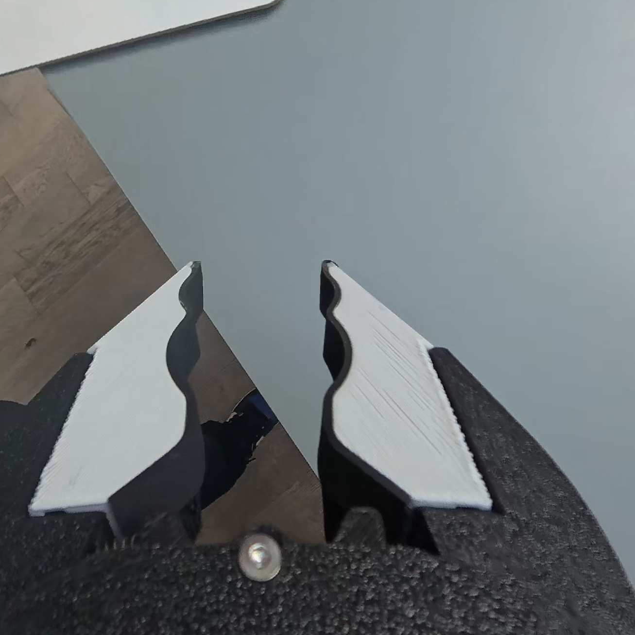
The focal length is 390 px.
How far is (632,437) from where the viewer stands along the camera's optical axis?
0.241m

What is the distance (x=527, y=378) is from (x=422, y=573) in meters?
0.223

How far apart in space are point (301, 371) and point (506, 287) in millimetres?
136

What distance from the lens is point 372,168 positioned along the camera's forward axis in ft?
0.903

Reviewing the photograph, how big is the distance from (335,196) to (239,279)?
0.089m

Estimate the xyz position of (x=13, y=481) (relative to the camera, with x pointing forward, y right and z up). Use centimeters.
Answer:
(5.9, -5.0, -2.7)

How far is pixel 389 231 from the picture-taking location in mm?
268

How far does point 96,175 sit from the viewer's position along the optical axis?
3.707 ft

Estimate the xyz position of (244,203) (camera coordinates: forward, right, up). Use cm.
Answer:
(27.9, -5.5, 8.4)

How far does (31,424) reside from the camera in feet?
0.224

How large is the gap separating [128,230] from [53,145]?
0.432m

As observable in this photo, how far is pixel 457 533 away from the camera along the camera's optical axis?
0.063 m

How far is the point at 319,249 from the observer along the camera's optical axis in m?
0.270

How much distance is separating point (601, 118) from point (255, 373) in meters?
0.272

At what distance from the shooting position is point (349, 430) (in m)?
0.076

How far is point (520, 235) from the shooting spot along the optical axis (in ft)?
0.858

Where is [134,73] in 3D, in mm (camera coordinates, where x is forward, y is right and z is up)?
(302, -154, 205)

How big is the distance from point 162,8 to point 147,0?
1.8 centimetres
